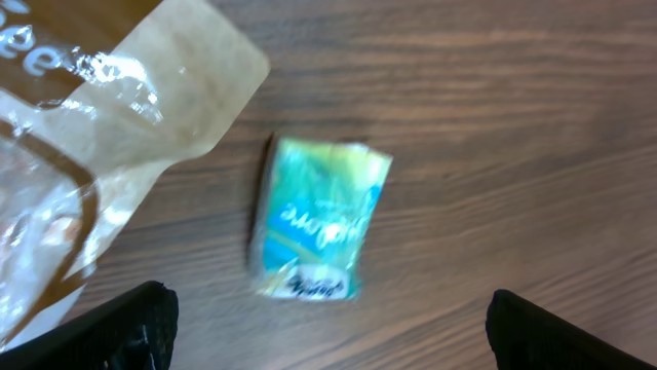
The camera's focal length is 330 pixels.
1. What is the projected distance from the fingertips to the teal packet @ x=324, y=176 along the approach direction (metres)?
0.050m
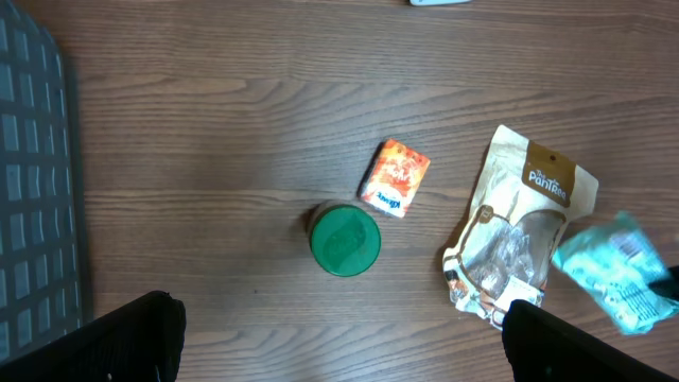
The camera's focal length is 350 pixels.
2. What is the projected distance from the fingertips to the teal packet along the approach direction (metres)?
0.191m
